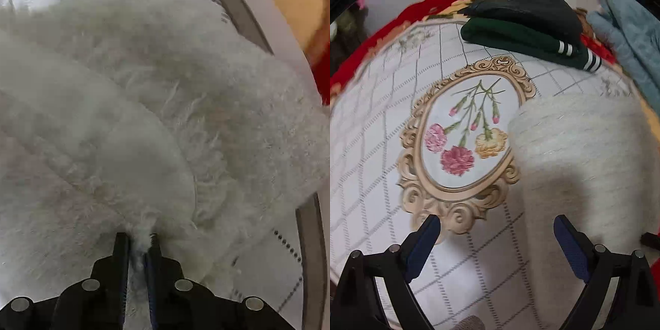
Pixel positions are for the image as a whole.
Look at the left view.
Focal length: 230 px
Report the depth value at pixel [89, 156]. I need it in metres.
Approximately 0.116 m

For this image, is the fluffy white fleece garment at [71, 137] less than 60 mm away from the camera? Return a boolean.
False

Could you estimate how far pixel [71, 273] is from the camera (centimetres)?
Approximately 9.9 cm

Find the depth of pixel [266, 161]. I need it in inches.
Approximately 4.8 in

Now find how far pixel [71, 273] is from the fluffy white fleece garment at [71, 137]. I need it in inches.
Approximately 2.8 in

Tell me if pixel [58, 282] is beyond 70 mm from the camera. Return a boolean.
True

